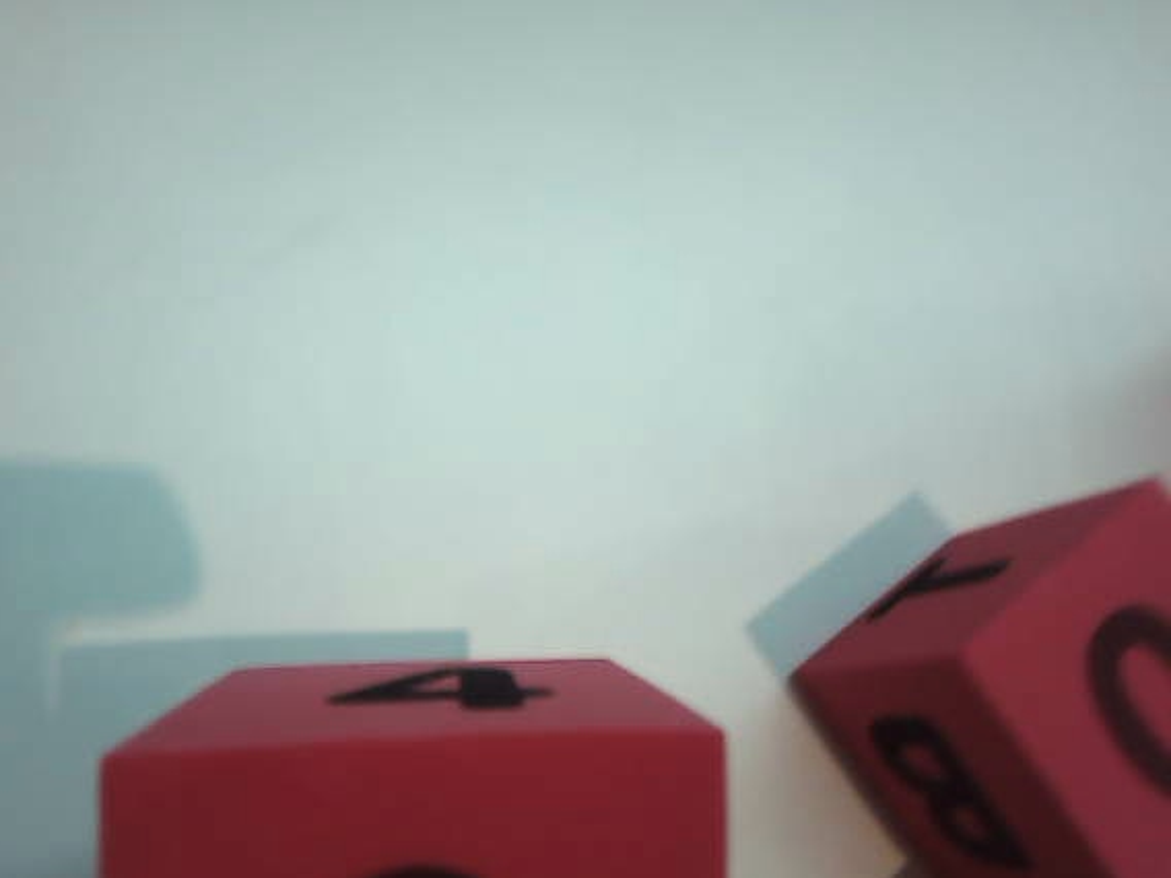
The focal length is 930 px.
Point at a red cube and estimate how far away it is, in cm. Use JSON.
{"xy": [495, 825], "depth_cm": 7.6}
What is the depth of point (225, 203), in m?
0.180
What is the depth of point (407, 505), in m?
0.176
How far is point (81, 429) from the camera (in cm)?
16.5
